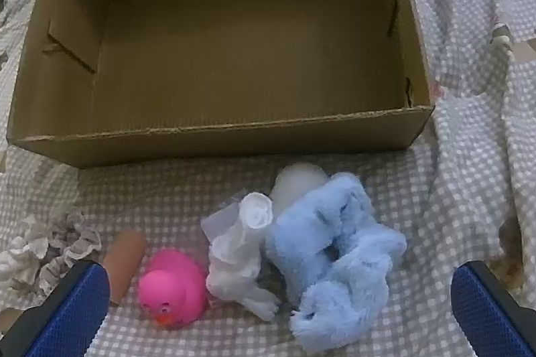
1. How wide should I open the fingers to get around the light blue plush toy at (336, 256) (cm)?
6.6 cm
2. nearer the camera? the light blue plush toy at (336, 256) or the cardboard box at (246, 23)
The light blue plush toy
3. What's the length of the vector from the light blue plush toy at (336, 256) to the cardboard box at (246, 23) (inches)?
8.9 in
